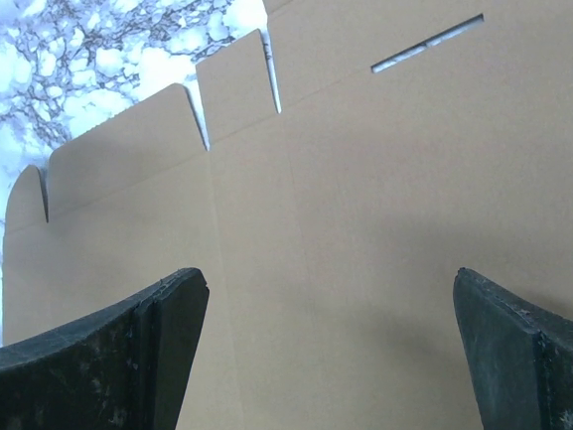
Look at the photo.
### Verify: the surface at (x=492, y=70) has smaller depth from the camera than the surface at (x=75, y=384). Format: JSON
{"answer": false}

### Verify: the surface at (x=512, y=149) has smaller depth from the camera than the surface at (x=246, y=264). Format: JSON
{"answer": true}

### Verify: the surface at (x=41, y=378) has smaller depth from the camera than the surface at (x=301, y=191). Format: JSON
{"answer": true}

